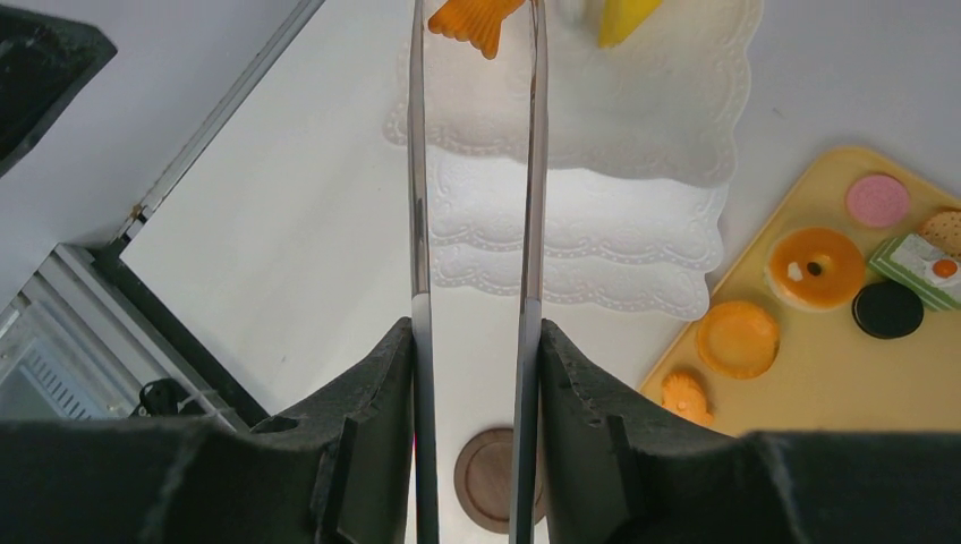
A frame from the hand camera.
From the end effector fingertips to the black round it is 0.404m.
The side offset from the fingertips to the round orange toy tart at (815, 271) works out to 0.269m right.
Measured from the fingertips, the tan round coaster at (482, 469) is 0.326m away.
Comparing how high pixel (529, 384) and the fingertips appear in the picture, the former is lower.
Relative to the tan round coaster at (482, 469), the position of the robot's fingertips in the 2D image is higher.
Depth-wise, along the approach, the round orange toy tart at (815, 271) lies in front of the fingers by 0.164m.
